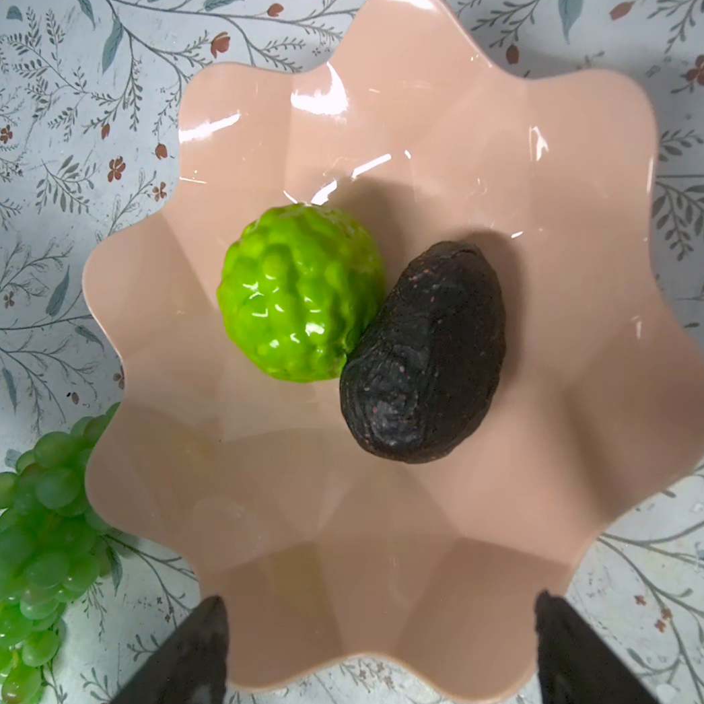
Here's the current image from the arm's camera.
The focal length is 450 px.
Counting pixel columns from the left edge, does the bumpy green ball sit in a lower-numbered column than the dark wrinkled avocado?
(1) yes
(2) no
1
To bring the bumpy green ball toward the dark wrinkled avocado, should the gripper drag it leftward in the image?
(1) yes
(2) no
2
